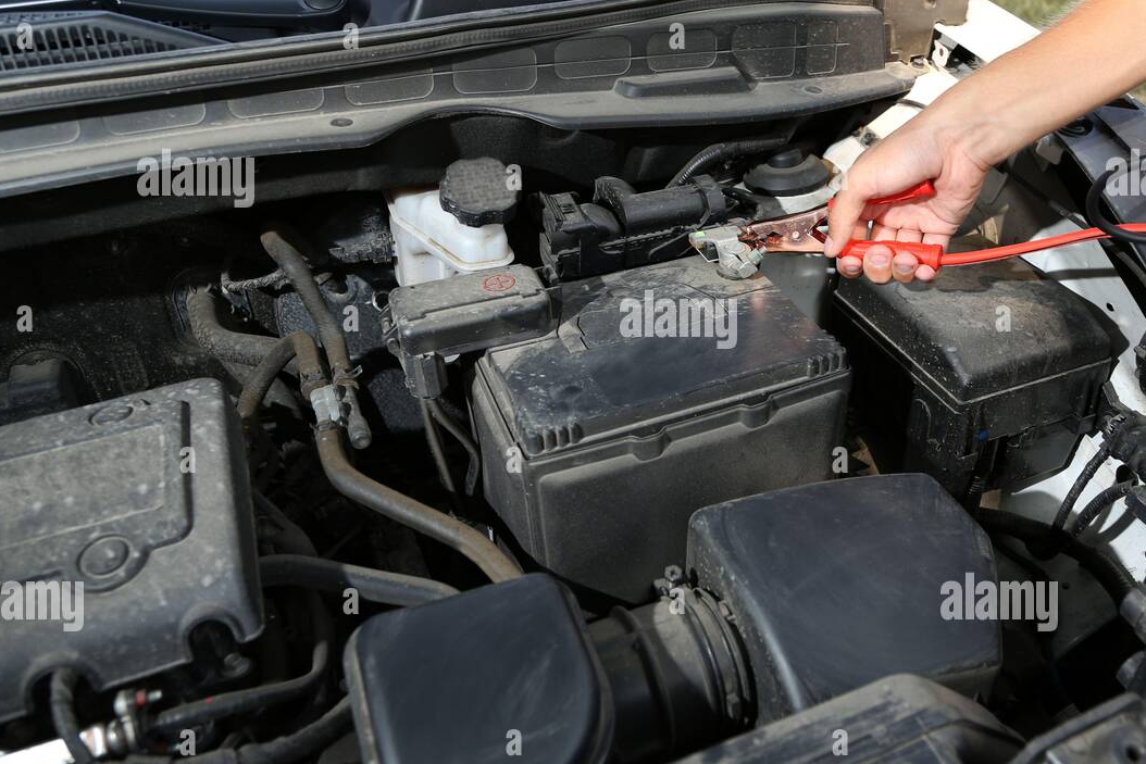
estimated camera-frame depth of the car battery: 74.4 cm
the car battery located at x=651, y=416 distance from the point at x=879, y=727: 23.6 cm
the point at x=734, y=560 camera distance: 68.4 cm
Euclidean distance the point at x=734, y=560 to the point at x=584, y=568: 12.2 cm
